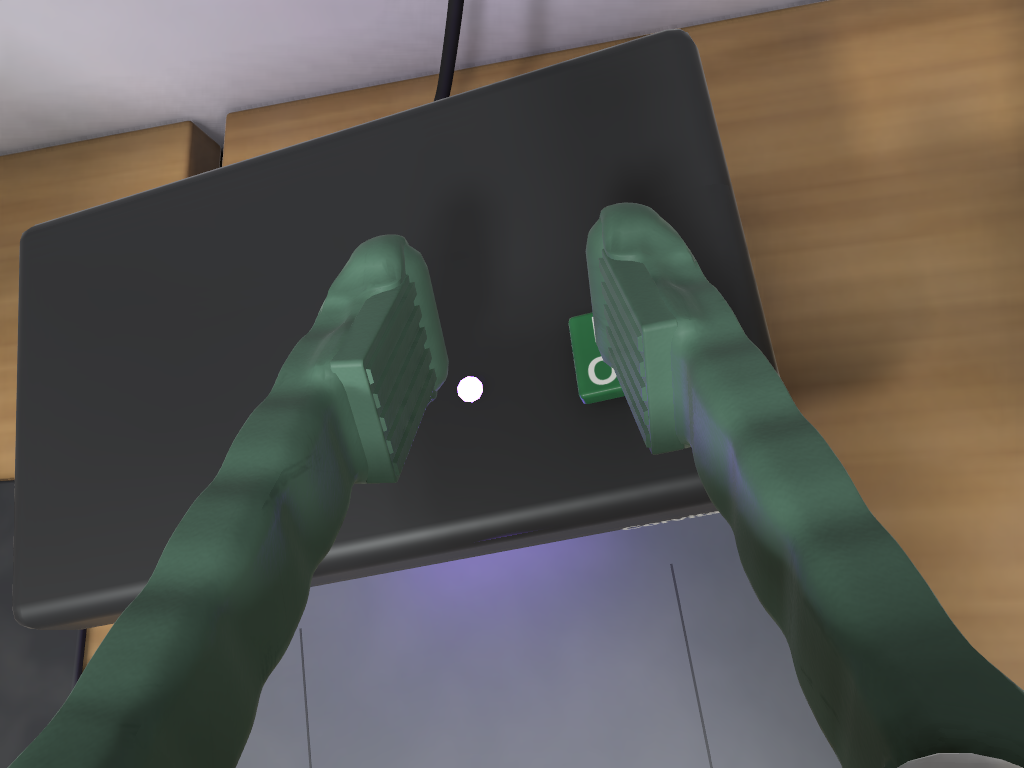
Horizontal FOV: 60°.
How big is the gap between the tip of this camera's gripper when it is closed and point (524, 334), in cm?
8.3

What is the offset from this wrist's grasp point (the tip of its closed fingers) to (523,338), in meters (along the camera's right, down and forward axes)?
(0.003, 0.004, 0.083)

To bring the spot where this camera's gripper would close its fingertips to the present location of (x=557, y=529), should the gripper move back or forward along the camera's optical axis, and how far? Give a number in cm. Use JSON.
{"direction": "forward", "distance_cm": 7.2}

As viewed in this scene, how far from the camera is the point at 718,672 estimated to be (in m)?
0.319

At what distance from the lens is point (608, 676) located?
1.081 ft

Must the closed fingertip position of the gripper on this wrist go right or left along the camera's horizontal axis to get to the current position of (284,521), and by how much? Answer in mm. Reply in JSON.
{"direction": "left", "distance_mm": 31}

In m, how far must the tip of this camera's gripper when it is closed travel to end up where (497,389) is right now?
0.083

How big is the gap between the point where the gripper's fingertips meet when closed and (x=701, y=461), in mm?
59

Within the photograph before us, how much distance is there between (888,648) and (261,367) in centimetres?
23.0

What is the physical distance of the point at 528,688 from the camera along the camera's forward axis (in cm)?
33.6

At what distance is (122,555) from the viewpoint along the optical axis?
27.7 cm

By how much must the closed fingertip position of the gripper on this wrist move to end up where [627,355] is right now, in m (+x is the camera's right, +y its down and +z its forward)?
(0.019, 0.012, -0.026)

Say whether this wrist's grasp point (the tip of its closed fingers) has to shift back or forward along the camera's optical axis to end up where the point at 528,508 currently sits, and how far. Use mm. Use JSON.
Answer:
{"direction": "forward", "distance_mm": 70}

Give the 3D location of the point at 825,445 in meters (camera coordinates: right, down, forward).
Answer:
(0.038, 0.007, 0.108)

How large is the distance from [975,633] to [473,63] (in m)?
0.326

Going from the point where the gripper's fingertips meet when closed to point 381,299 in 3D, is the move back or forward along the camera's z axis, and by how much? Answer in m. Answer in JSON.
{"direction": "back", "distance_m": 0.020}

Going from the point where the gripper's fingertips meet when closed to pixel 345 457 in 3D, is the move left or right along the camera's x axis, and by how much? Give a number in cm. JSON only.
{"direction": "left", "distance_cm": 2.7}

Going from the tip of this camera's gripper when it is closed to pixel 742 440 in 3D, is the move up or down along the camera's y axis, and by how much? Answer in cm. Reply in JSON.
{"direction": "down", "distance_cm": 2.4}

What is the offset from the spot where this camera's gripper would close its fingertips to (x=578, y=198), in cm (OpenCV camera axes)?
(1.9, -3.8, 8.9)
